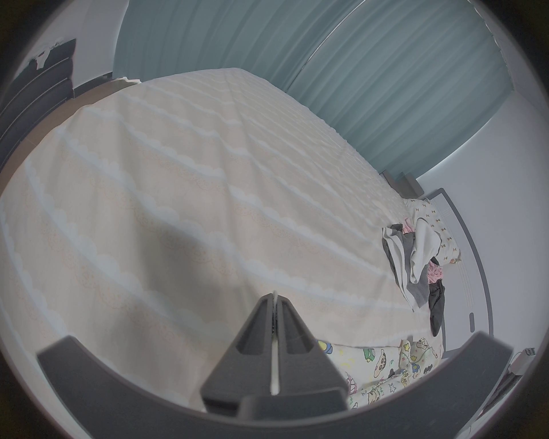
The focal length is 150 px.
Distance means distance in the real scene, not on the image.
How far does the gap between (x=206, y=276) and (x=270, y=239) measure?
0.283 feet

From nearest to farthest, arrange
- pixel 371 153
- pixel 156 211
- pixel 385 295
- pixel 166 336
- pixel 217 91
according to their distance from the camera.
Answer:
pixel 166 336 < pixel 156 211 < pixel 385 295 < pixel 217 91 < pixel 371 153

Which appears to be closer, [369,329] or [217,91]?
[369,329]

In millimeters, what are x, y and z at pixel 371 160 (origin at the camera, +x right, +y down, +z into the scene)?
(962, -585, 1246)

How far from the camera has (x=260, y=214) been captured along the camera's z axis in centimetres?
19.0

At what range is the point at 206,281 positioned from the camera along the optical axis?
119mm

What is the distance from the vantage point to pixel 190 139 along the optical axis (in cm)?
18.8

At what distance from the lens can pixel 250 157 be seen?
23.2 cm

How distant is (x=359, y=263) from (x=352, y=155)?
2.340ft

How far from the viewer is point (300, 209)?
0.785ft

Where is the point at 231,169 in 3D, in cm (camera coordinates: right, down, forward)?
(-6.1, -7.2, 20.0)

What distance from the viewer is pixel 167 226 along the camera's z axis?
12.2cm

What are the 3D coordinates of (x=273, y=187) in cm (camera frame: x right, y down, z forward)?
(-0.2, -5.1, 22.9)

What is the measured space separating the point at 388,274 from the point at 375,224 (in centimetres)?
16.2

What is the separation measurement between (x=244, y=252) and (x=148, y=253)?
0.093m

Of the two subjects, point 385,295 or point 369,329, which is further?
point 385,295

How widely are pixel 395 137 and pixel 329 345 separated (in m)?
1.605

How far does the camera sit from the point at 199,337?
92mm

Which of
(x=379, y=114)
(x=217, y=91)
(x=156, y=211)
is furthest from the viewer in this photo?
(x=379, y=114)

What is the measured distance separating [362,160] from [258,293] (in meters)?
1.037

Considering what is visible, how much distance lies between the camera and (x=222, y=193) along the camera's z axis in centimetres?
17.2

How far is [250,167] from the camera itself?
0.223 m

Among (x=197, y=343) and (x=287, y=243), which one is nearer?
(x=197, y=343)
